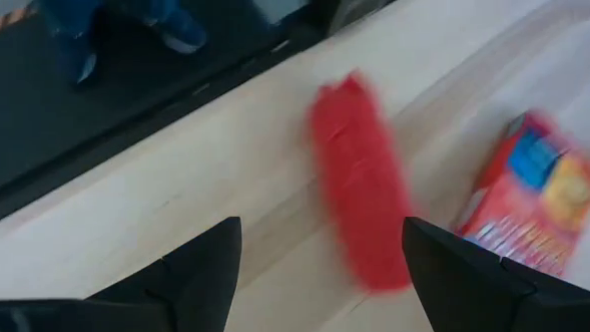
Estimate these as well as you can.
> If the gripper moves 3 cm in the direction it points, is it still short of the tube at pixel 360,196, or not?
yep
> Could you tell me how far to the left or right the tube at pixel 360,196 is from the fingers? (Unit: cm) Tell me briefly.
Should be 2.0 cm right.
